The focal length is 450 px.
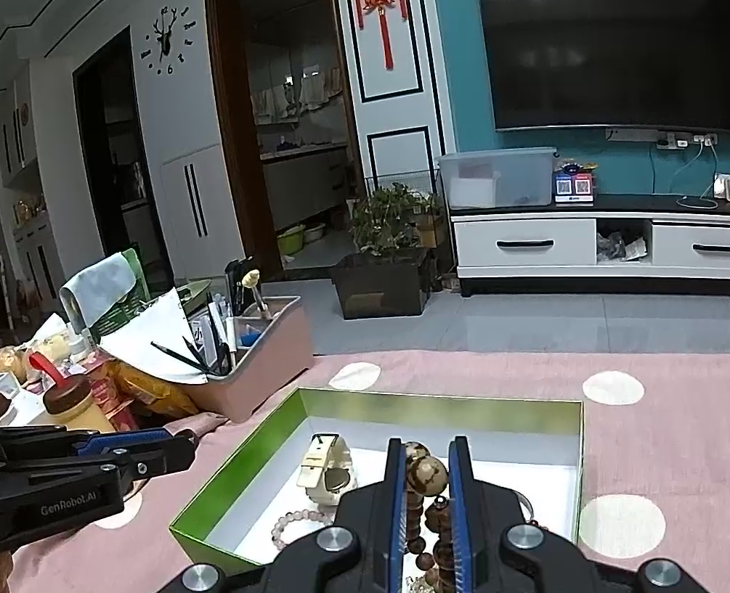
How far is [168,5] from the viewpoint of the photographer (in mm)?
2370

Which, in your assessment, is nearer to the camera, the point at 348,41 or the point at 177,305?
the point at 177,305

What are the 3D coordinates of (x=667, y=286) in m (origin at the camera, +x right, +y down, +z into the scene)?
(1.255, -0.069, 1.565)

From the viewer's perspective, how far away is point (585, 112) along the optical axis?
1677 millimetres

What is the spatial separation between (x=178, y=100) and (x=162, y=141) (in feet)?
1.06

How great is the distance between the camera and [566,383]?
1.546 ft

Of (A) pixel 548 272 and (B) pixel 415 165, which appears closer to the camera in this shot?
(A) pixel 548 272

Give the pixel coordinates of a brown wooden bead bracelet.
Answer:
(426, 477)

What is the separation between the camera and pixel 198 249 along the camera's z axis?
2993 millimetres

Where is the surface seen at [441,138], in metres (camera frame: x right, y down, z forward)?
(0.349, -0.761, 2.035)

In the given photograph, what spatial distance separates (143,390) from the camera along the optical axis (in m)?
0.50

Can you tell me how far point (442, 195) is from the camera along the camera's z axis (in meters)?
2.11

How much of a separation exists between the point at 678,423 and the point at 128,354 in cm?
60.8

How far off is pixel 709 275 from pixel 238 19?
3.08 meters

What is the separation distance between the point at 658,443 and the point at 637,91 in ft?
5.97

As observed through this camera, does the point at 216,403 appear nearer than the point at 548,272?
Yes

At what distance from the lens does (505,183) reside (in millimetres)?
1705

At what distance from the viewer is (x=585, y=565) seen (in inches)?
2.31
